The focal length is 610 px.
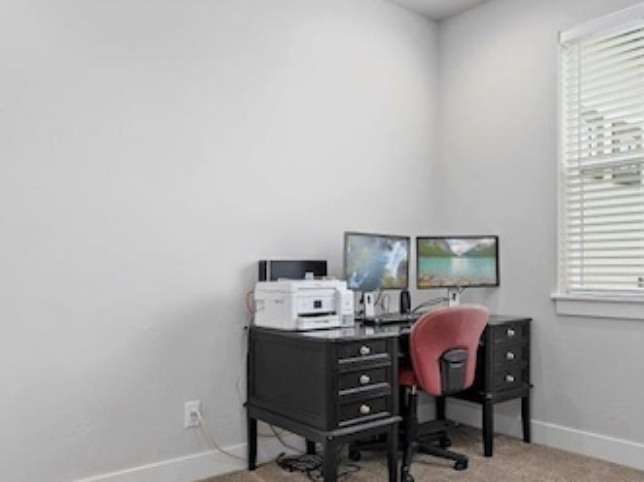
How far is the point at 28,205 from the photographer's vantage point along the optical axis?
2694mm

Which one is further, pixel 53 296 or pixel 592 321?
pixel 592 321

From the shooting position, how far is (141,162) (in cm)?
299

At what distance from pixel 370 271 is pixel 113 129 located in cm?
146

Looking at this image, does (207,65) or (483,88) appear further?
(483,88)

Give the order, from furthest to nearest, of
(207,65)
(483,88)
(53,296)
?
(483,88) > (207,65) > (53,296)

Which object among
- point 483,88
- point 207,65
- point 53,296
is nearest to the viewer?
point 53,296

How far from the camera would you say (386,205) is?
3.94 meters

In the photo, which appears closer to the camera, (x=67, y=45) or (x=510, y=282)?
(x=67, y=45)

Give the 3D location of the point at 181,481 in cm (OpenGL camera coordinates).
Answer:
(-68, -118, -300)

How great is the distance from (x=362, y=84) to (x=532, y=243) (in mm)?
1427

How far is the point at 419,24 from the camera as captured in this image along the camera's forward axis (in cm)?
418

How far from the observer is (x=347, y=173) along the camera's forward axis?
3.75 metres

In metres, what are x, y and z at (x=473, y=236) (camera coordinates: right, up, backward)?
(0.95, 0.03, -3.75)

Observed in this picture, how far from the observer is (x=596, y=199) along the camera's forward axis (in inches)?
131

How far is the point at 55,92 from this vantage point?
2.78 meters

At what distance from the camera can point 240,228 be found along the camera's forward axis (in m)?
3.29

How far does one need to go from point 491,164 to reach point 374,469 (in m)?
2.01

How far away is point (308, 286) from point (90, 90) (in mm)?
1306

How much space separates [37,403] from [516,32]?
10.7 ft

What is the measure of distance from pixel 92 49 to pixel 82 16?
0.14 m

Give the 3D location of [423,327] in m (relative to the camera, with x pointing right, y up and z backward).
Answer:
(0.50, -0.42, -2.91)

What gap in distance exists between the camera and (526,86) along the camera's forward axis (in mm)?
3652
